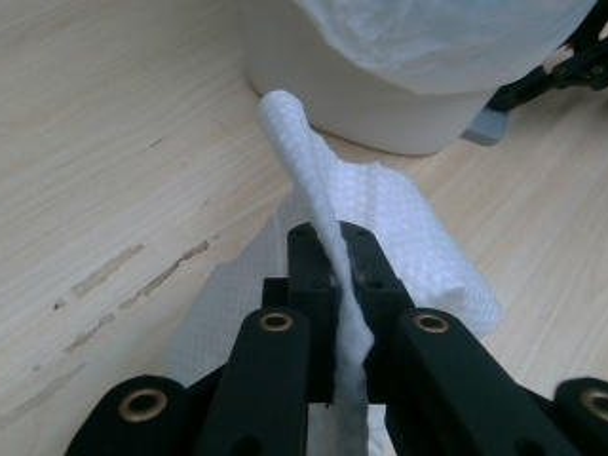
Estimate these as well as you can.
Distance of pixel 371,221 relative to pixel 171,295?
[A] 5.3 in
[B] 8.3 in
A
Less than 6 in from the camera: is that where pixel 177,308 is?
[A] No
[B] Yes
A
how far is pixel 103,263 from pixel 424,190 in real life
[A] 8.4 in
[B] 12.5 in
A
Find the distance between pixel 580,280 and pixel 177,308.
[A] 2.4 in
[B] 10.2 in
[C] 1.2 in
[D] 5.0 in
B
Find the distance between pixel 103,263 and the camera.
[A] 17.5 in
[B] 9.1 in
B
